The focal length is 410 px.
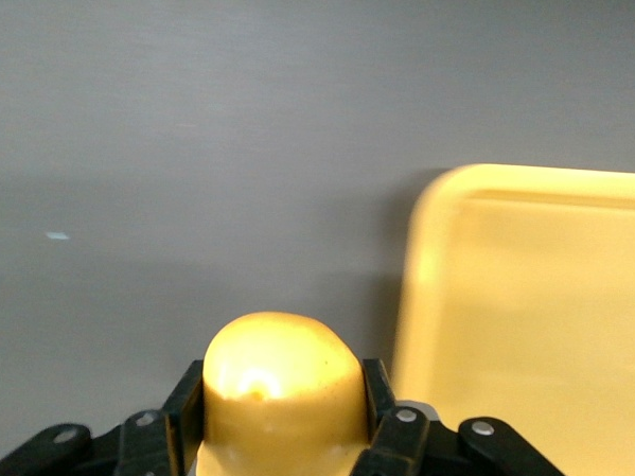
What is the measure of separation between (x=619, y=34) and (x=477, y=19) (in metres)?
0.079

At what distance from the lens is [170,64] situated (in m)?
0.256

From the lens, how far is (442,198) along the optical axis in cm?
23.6

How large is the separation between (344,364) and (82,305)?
24.6 centimetres

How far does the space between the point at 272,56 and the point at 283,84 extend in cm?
1.7

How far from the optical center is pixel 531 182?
0.749 ft

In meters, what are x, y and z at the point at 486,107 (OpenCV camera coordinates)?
(0.101, -0.078, 0.247)

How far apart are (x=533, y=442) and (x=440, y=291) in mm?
140

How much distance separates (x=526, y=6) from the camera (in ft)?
0.762

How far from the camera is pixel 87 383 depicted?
0.322 meters

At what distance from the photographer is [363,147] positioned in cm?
25.9

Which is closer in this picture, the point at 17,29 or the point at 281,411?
the point at 281,411

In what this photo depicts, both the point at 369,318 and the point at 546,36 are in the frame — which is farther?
the point at 369,318

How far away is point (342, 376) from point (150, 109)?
0.703 feet

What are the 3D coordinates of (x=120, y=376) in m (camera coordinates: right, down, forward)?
(-0.155, 0.109, 0.318)

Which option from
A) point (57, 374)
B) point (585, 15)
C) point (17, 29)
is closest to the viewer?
point (585, 15)

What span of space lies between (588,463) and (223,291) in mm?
295

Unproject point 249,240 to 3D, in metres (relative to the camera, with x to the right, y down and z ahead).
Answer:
(-0.046, 0.002, 0.281)

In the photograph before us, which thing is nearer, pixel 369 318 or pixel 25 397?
pixel 369 318

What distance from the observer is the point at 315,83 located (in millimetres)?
252

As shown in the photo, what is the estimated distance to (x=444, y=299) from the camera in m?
0.273

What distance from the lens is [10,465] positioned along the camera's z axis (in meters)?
0.094

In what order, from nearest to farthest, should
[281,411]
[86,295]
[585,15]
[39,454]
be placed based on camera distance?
[39,454] < [281,411] < [585,15] < [86,295]
